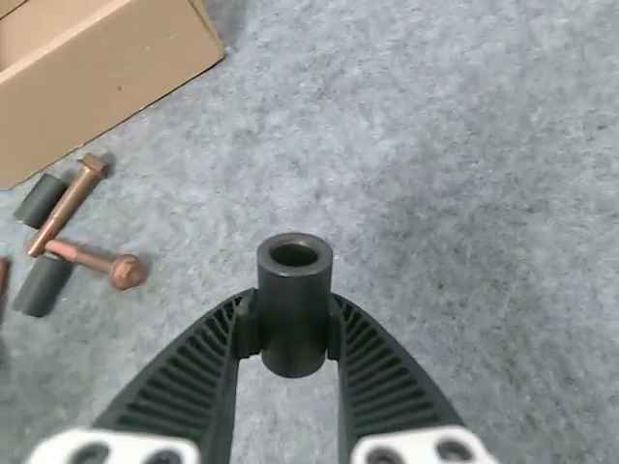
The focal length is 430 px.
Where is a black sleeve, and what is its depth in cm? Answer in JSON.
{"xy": [293, 275], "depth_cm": 10.6}
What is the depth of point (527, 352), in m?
0.194
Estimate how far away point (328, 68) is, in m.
0.273
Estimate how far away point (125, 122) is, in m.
0.303
